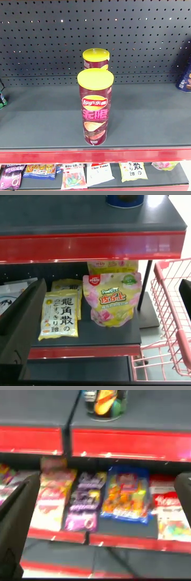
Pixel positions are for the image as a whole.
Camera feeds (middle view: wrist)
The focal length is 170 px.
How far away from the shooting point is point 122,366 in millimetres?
878

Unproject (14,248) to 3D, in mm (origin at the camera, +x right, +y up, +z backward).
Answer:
(-134, 69, -284)

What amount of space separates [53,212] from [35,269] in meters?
0.458

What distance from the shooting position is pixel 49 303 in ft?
2.136

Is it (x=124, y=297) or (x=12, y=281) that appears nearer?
(x=124, y=297)

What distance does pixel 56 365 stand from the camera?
2.884ft

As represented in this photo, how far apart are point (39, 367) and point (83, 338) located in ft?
1.433

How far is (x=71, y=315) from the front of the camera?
624mm

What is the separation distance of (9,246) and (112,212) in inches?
7.05

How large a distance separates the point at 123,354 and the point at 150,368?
47.8 centimetres

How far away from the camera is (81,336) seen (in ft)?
1.930

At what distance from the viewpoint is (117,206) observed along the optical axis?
30.3 centimetres

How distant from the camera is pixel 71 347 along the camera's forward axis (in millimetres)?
570

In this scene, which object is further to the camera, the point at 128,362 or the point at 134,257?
the point at 128,362

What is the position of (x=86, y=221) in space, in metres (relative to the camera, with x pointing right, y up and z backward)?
(-0.015, 0.112, -0.277)

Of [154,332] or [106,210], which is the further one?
[154,332]

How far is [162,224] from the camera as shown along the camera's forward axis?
265 mm
